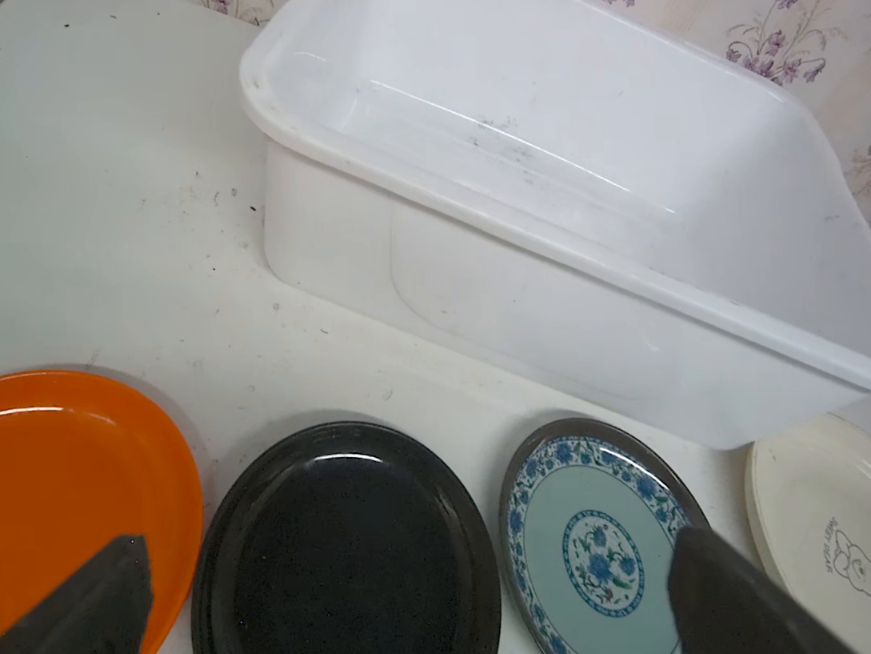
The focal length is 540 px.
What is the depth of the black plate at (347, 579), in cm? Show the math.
True span: about 15.0 cm
Edge pixels: (194, 581), (497, 581)
Span in pixels = 497 - 194 = 303 px
Depth = focal length * true span / span in pixels = 540 * 15.0 / 303 = 26.7 cm
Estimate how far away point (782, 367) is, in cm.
29.2
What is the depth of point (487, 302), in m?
0.314
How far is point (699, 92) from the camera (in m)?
0.492
